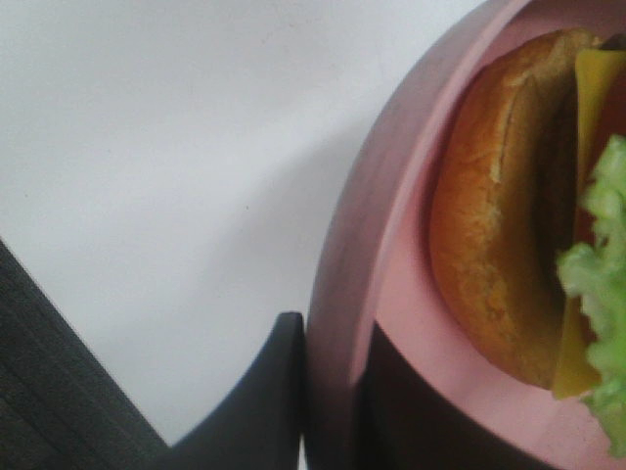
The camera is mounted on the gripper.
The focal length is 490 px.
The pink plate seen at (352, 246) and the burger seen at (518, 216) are 5.7 cm apart.
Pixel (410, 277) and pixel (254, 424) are 7.5 cm apart.
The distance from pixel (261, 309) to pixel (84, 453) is 89.7 cm.
